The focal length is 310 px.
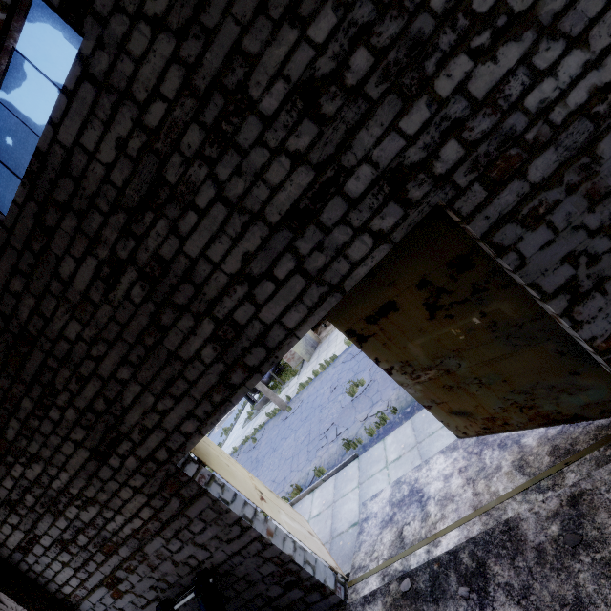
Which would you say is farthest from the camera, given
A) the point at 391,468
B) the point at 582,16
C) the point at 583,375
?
the point at 391,468

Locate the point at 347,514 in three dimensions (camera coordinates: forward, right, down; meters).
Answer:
(7.63, 1.06, 5.21)

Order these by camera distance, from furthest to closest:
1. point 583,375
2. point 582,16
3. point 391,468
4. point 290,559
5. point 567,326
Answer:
point 391,468, point 290,559, point 583,375, point 567,326, point 582,16

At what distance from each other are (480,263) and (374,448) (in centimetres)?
675

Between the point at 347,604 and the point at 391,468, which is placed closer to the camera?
the point at 347,604

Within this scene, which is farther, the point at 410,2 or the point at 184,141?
the point at 184,141

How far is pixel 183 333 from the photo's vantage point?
4.29 m

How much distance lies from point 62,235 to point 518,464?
297 inches

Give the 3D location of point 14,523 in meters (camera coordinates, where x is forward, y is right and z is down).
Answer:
(6.24, -5.94, 4.45)

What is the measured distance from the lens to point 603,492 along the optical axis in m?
3.70

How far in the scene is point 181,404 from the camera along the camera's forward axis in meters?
4.66

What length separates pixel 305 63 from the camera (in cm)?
312

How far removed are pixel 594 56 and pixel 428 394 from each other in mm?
4847

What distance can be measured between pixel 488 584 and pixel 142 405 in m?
5.39

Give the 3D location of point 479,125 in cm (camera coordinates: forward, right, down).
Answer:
(304, 174, -179)

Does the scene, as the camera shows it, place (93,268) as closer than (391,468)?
Yes

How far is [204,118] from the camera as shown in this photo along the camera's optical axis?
11.2 feet

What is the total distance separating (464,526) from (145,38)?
25.2 ft

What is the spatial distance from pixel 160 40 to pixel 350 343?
618 inches

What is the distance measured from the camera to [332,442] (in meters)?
10.9

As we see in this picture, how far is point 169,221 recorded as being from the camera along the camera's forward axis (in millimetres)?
3846

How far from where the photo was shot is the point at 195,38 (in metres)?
3.21

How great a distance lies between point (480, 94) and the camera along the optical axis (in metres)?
2.97
